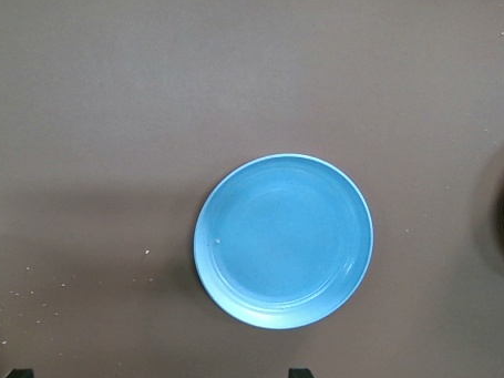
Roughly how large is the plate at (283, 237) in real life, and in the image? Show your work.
Actual size: about 19.7 cm
Edge pixels: (194, 241), (372, 241)
Apparent size = 372 - 194 = 178 px
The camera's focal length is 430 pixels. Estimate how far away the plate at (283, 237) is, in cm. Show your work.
Distance from the camera = focal length * actual size / apparent size = 430 * 19.7 / 178 = 47.6 cm
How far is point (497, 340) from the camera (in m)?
0.538
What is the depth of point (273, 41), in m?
0.450
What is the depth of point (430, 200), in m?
0.495
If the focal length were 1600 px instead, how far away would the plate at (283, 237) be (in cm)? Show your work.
Distance from the camera = focal length * actual size / apparent size = 1600 * 19.7 / 178 = 177.1 cm
